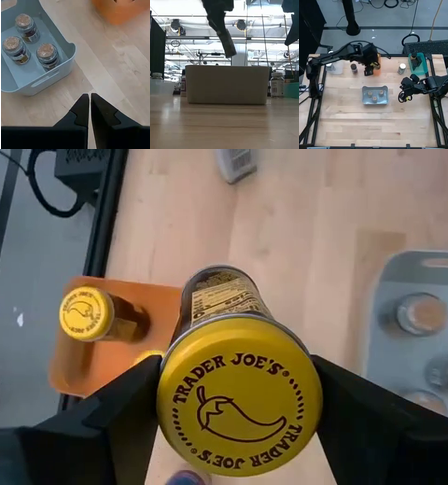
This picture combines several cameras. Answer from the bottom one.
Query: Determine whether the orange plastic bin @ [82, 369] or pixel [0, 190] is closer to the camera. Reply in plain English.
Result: The orange plastic bin @ [82, 369] is closer.
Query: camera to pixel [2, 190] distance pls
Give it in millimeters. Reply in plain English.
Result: I'd estimate 1454 mm.
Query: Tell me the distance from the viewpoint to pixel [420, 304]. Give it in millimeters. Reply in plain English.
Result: The depth is 264 mm.
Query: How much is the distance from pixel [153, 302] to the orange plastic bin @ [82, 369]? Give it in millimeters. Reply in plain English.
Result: 119 mm or so.
